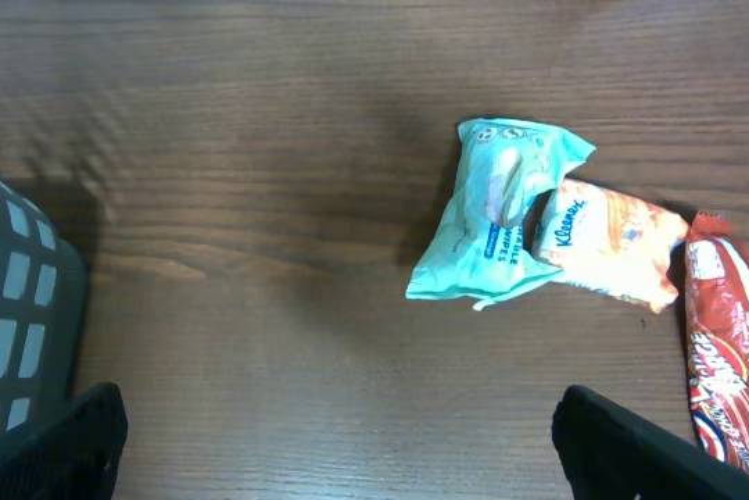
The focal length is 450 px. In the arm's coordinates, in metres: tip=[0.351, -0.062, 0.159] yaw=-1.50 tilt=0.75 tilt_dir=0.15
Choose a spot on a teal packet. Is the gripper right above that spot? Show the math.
Teal packet: at (476, 264)
Where the gripper would land: (354, 395)
Error right in the image: about 0.064 m
Error up in the image: about 0.064 m
Image right, in the arm's axes = (cos(yaw), sin(yaw)) = (cos(-1.50), sin(-1.50)) = (0.071, -0.997)
Image up, in the arm's axes = (-sin(yaw), cos(yaw)) = (0.997, 0.071)
Move = error right * image right + error up * image up = 0.064 * (0.071, -0.997) + 0.064 * (0.997, 0.071) = (0.068, -0.059) m
New position = tip + move = (0.351, -0.062) + (0.068, -0.059) = (0.419, -0.121) m
Length of the move = sqrt(0.068^2 + (-0.059)^2) = 0.090 m
Lined up (within 0.02 m)? 0.090 >= 0.02, so no
